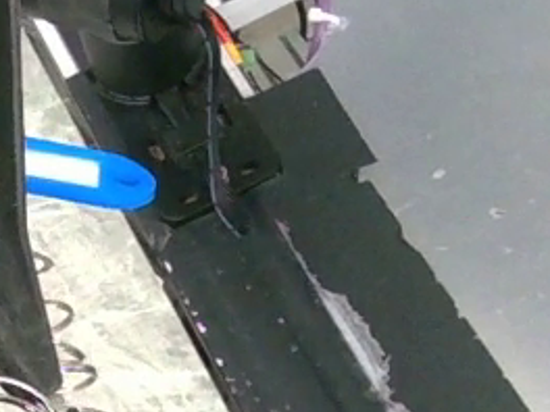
**what depth is the spot at x=446, y=3 at**
0.544 m.

**what depth is the spot at x=267, y=410 at**
0.444 m.

**what depth is the spot at x=3, y=5 at**
0.151 m.

**what depth is the spot at x=286, y=284 at**
0.471 m.

**what depth is the spot at x=382, y=140 at**
0.507 m.

**what depth is the spot at x=526, y=358 at**
0.454 m.

**Please tell me the depth of the spot at x=465, y=311 as seen from the camera.**
0.464 m.

